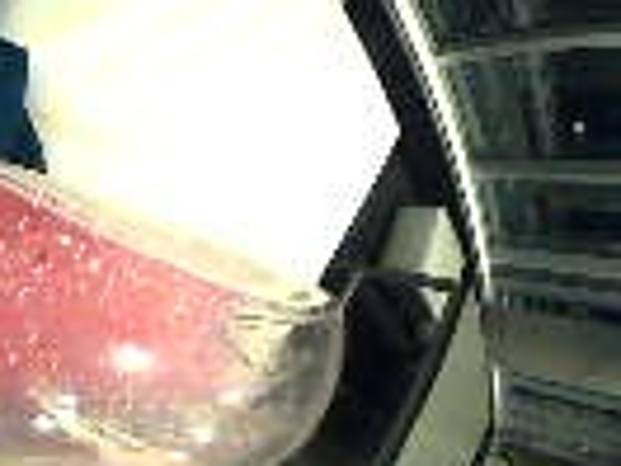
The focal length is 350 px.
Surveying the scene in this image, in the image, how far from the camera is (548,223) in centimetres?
305.4

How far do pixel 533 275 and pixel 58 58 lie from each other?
12.759 feet

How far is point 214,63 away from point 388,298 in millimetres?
1832

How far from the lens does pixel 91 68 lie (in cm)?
28.8

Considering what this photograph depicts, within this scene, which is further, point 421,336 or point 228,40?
point 421,336

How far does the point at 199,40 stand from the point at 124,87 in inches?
4.76

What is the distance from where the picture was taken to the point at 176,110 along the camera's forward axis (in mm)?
363

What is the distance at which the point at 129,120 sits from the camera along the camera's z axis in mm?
323

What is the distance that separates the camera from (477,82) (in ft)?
8.143

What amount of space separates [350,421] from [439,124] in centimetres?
181.4

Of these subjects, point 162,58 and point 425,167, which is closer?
point 162,58

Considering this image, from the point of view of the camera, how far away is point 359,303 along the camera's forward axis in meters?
1.801

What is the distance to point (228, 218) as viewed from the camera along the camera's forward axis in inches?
16.61

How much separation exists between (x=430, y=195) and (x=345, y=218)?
209.6cm

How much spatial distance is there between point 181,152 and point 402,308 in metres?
2.019

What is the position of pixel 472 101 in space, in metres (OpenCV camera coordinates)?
(1.288, -0.999, 2.609)

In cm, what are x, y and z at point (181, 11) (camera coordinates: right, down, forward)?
(-14.2, -26.7, 36.0)

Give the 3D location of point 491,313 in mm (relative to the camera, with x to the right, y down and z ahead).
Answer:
(2003, 846, 3711)

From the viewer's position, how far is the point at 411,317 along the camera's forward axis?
2266mm

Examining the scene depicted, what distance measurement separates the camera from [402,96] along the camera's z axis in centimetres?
222.8

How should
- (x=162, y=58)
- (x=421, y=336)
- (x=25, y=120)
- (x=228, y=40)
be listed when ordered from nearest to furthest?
(x=25, y=120) → (x=162, y=58) → (x=228, y=40) → (x=421, y=336)

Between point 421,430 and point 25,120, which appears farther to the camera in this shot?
point 421,430

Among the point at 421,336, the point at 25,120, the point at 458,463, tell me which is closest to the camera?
the point at 25,120
